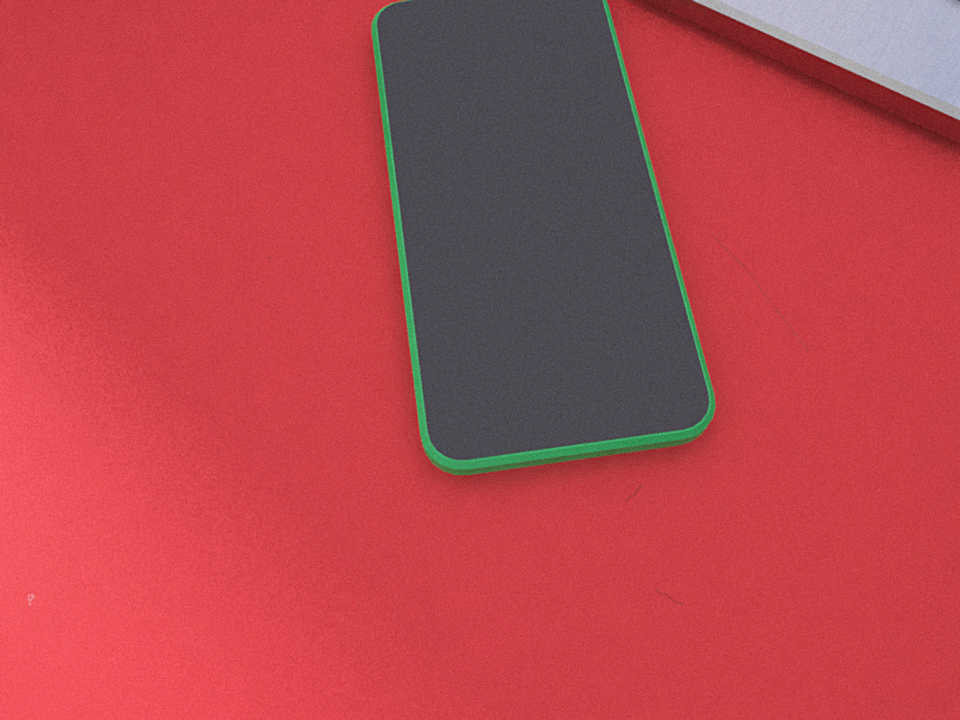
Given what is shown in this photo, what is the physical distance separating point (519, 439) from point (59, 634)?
0.396 ft

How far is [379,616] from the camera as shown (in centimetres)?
20.8

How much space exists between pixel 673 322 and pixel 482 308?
51mm

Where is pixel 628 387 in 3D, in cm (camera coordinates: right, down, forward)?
(3.8, 0.7, 22.2)

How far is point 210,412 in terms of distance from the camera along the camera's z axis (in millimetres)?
229

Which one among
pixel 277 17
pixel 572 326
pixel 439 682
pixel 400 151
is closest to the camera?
pixel 439 682

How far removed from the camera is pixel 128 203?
0.256 meters

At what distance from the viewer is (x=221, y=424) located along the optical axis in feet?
0.747

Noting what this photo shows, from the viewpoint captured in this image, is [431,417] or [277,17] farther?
[277,17]

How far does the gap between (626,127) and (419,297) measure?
0.272 feet

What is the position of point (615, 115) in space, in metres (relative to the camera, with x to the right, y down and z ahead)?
(0.041, -0.073, 0.258)

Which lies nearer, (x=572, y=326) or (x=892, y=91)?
(x=572, y=326)

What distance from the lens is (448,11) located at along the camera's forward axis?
0.275m

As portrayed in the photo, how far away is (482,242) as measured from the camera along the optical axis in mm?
240

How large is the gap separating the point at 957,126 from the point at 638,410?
134mm

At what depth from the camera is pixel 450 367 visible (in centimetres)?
22.5

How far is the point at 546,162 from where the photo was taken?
0.823ft

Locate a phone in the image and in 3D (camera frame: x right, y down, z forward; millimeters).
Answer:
(531, 238), at (14, -34, 241)
